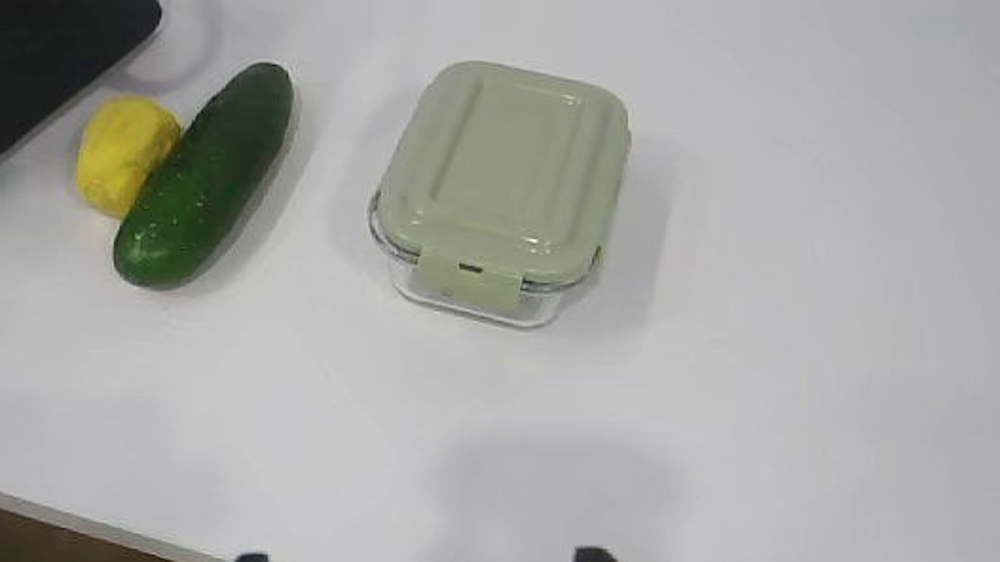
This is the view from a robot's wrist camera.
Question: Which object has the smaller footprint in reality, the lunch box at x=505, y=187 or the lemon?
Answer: The lemon

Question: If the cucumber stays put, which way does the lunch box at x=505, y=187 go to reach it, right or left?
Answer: Left

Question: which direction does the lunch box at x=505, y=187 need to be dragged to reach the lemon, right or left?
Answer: Left

